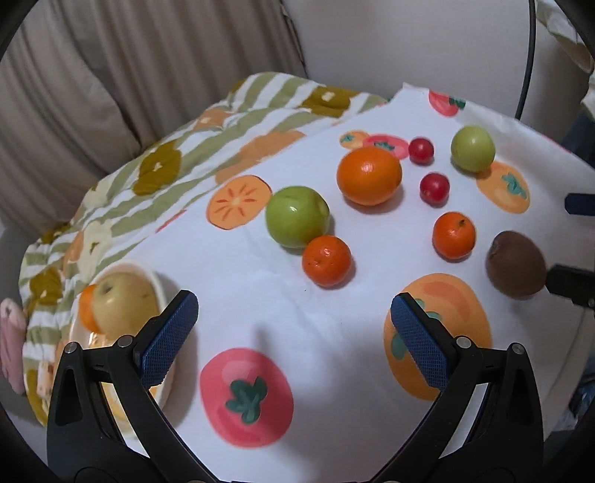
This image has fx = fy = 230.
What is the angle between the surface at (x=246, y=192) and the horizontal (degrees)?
1
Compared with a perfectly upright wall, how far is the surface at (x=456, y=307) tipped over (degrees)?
90
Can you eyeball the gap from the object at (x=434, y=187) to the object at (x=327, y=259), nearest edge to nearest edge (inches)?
3.8
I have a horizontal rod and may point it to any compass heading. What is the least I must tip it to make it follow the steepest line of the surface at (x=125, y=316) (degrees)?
56
